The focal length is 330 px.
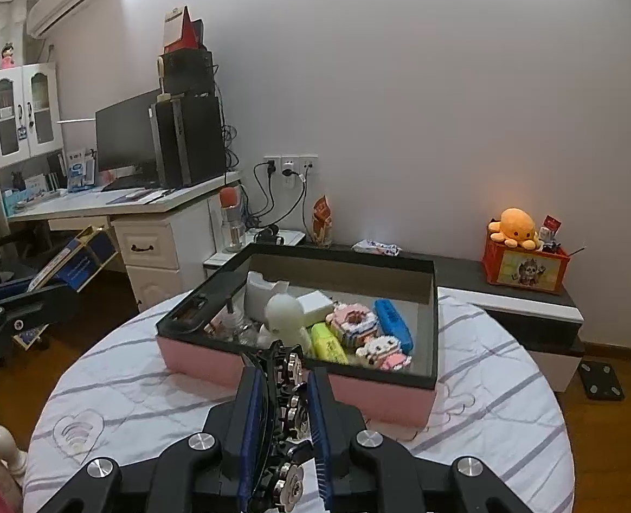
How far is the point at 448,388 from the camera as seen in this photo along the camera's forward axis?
29.8 cm

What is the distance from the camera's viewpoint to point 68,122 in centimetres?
169.6

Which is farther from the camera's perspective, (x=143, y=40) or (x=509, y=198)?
(x=143, y=40)

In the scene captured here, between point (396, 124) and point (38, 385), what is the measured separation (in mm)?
2001

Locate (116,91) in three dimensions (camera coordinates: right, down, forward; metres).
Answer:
(-1.108, -1.004, 1.525)

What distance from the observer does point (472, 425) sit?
0.252 meters

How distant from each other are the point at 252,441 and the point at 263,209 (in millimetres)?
1497

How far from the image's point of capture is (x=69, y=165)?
177.8 centimetres

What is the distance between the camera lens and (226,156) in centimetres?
148.8

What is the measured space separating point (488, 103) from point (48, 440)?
4.920 feet

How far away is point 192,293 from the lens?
0.373 metres

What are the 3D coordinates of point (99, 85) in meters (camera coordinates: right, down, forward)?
(-1.264, -1.100, 1.536)

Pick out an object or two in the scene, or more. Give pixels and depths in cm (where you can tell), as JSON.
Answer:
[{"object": "black toothed chain", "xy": [286, 427]}, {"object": "pink box", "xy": [383, 398], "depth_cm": 25.9}]

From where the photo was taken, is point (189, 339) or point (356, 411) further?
point (189, 339)

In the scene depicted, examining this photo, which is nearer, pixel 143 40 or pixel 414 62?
pixel 414 62

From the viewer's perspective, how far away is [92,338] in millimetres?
1500

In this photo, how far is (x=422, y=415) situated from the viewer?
25.4 cm

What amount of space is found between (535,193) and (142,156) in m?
1.765
